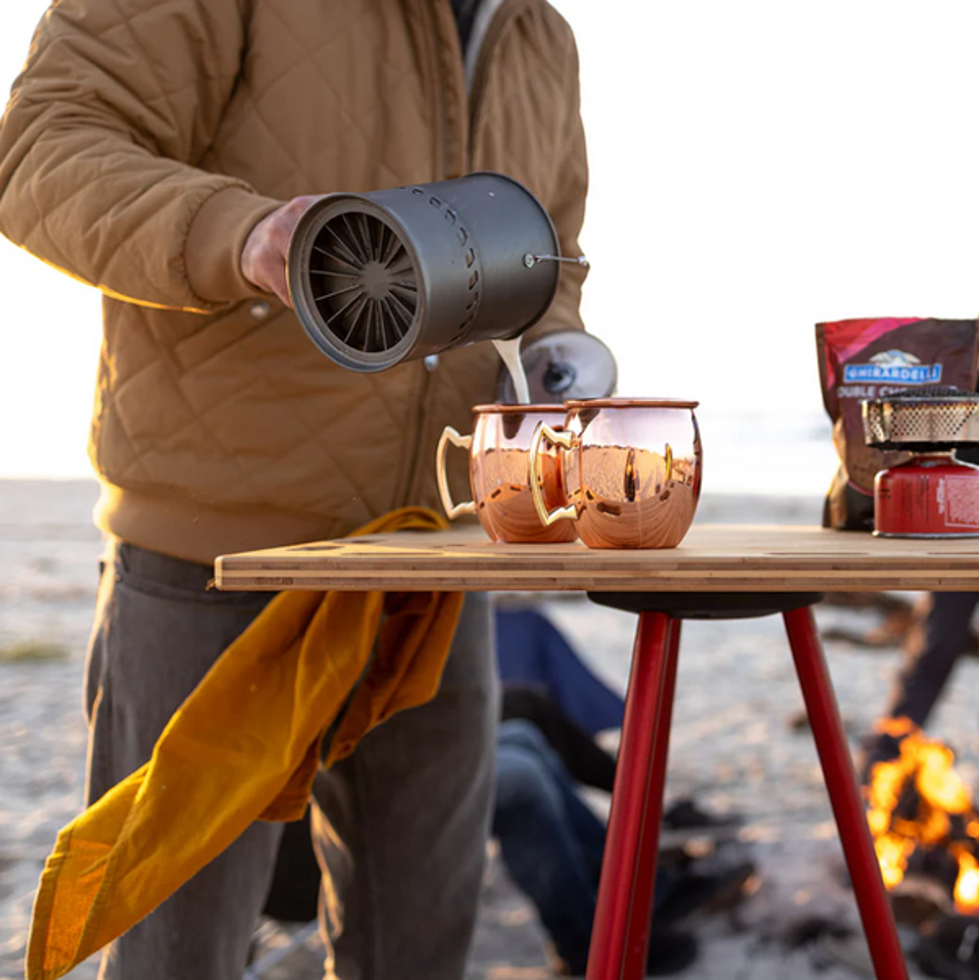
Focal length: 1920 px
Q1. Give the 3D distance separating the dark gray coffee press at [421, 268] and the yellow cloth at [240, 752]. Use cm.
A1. approx 39.0 centimetres

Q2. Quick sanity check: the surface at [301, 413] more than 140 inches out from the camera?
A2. nope

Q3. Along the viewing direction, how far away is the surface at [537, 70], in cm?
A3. 164.7 centimetres or so.

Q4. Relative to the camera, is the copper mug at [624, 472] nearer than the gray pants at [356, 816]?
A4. yep

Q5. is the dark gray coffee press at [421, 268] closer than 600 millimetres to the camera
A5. nope

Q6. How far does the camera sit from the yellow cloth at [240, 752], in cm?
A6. Its depth is about 135.5 centimetres.

